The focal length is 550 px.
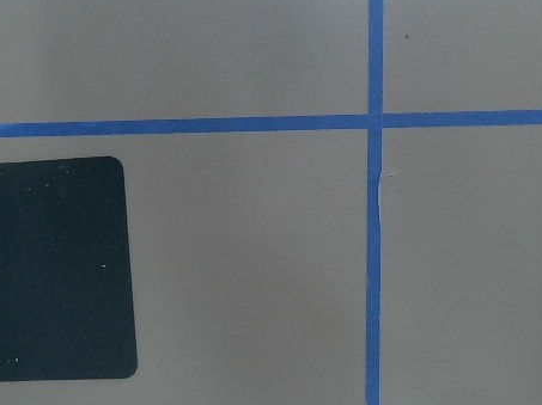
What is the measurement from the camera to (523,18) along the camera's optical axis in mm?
382

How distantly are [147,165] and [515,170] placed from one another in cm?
25.7

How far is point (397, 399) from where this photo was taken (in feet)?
1.31

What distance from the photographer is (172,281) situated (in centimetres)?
40.0

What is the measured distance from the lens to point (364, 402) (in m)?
0.40

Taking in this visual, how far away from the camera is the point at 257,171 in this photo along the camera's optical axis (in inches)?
15.49

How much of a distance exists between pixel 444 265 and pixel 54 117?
29.8 cm

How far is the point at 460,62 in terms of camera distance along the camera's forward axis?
0.39m

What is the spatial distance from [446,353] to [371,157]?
0.494 ft

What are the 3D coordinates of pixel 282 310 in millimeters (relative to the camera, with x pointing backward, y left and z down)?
(-398, -9, 78)

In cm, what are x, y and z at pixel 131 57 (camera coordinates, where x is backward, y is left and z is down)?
(-39.2, 9.9, -10.3)

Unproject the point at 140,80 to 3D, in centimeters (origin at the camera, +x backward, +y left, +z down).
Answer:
(-39.3, 9.3, -8.7)

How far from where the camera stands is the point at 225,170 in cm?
39.4

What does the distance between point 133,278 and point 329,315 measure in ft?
0.48

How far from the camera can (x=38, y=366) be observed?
0.41 m

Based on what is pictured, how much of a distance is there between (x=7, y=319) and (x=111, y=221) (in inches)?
4.36

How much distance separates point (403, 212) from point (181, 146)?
0.16 metres

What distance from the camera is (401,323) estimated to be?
0.40 metres
